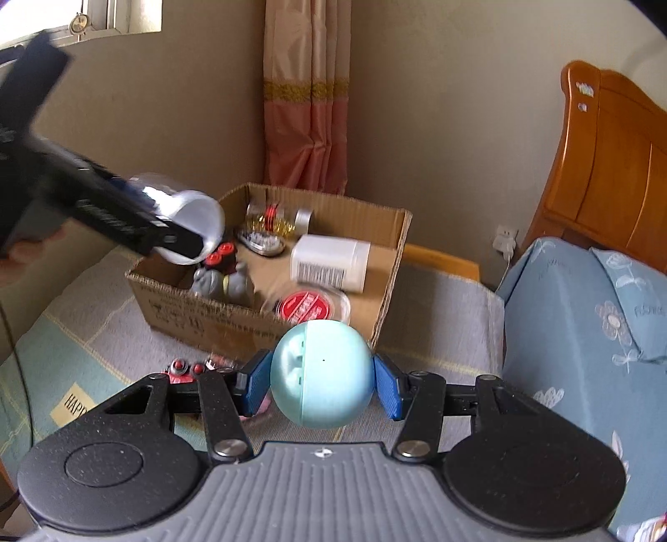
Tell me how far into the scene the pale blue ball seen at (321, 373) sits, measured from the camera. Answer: Approximately 5 in
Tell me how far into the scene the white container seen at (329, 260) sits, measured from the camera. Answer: Approximately 13 in
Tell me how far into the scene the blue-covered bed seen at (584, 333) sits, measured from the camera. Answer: Approximately 19 in
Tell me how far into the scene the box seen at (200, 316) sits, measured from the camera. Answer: Approximately 10 in
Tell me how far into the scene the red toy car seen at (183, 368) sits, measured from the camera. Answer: Approximately 10 in
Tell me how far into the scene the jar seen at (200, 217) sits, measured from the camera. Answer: Approximately 8 in
